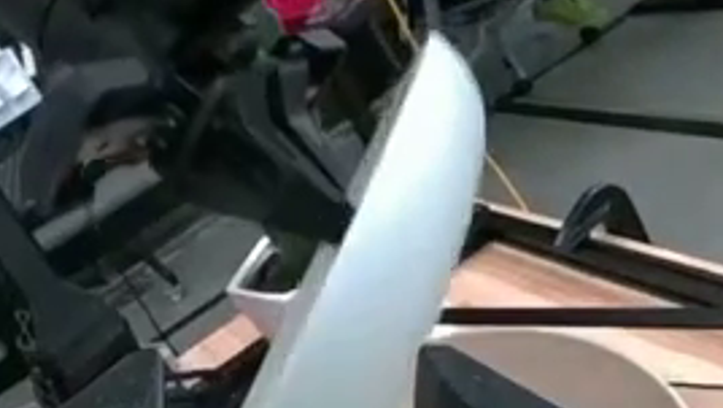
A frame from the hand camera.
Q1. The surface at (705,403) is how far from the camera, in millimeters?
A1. 336mm

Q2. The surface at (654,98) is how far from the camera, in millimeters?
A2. 3062mm

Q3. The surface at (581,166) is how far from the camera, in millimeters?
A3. 2880mm

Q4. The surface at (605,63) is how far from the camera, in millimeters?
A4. 3511mm

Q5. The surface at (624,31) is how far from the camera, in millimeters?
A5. 3733mm

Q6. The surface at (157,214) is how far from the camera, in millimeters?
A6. 1034mm

